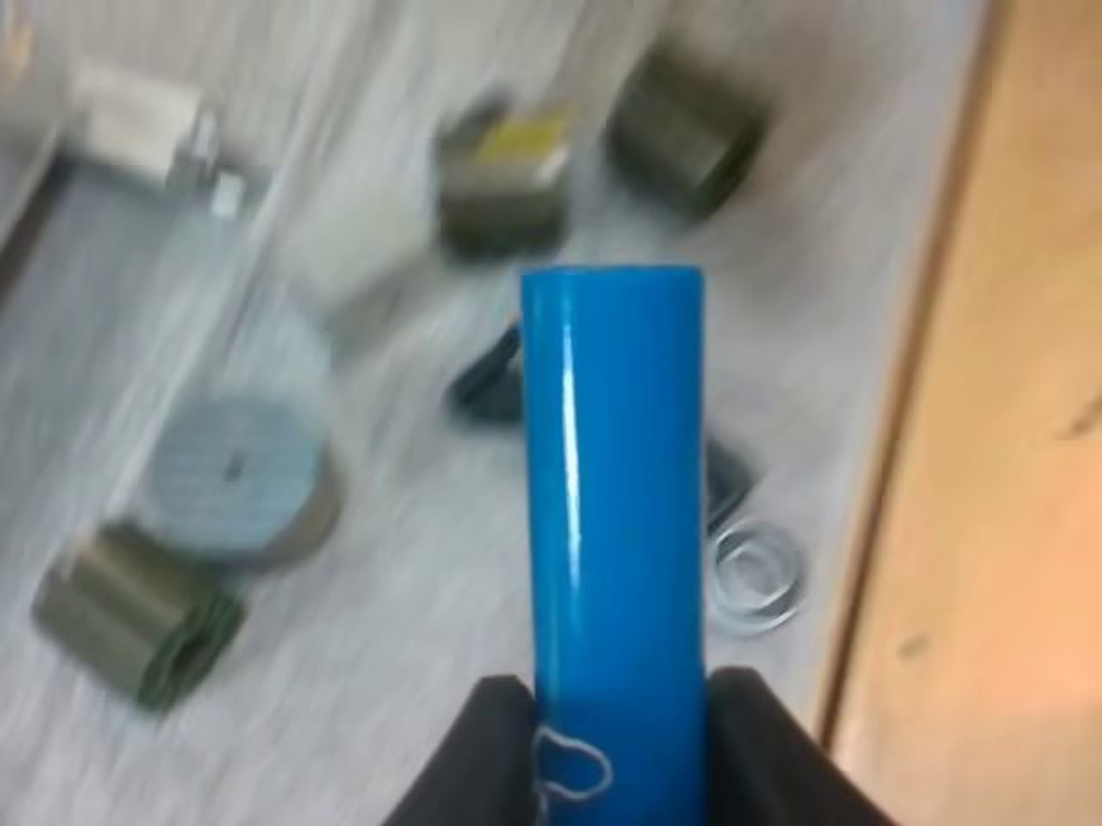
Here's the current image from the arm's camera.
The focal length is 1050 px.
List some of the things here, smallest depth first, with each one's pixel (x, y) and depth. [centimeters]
dark green roll: [150, 623]; 27.5 cm
gray round disc: [236, 477]; 29.4 cm
metal ring: [741, 604]; 30.0 cm
white block: [364, 264]; 30.4 cm
dark green roll: [681, 131]; 31.8 cm
white block: [130, 123]; 33.8 cm

